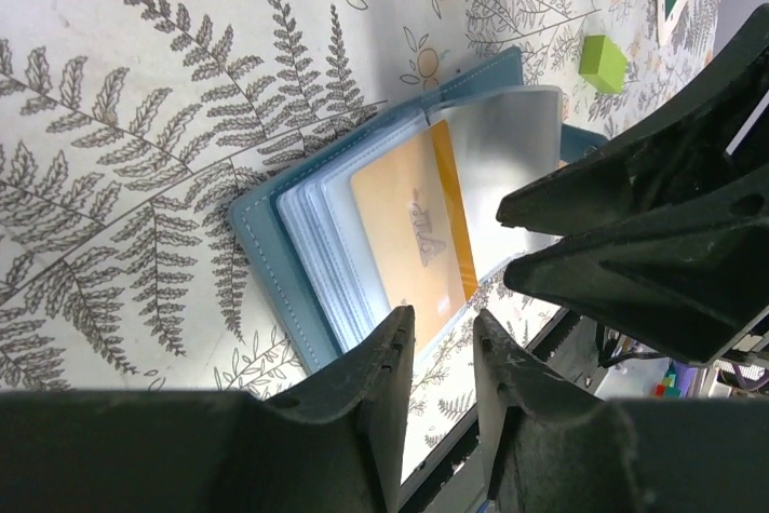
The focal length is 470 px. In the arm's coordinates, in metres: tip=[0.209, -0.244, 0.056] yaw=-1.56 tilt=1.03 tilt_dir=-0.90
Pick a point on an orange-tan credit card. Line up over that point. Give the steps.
Orange-tan credit card: pixel (409, 227)
Going straight down, the gripper lands at: (371, 293)
Error right in the picture ≈ 0.020 m
Error up in the picture ≈ 0.021 m
Picture right, in the arm's axes = (cos(yaw), sin(yaw)) = (cos(-1.56), sin(-1.56)) = (0.011, -1.000)
Picture up, in the arm's axes = (-sin(yaw), cos(yaw)) = (1.000, 0.011)
Move = error right × picture right + error up × picture up = 0.020 × (0.011, -1.000) + 0.021 × (1.000, 0.011) = (0.021, -0.020) m
Goal = tip + move = (0.209, -0.244) + (0.021, -0.020) = (0.230, -0.264) m
Distance to move = √(0.021² + (-0.020)²) = 0.029 m
Lined up to begin with (within 0.02 m)? 0.029 ≥ 0.02, so no
